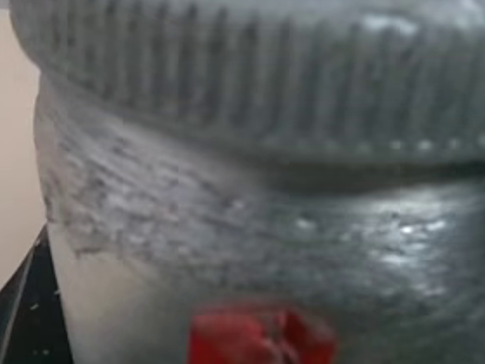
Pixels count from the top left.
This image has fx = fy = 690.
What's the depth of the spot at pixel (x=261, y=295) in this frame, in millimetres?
It's about 55 mm away.
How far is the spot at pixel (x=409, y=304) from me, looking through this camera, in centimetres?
5.6 cm, roughly.
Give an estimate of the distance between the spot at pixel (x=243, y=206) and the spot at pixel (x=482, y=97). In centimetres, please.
1.9 cm or so.
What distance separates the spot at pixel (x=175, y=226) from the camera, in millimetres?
It's 54 mm away.
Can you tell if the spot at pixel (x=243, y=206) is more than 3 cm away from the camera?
Yes.
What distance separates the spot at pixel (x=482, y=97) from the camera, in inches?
That's 2.0 in.
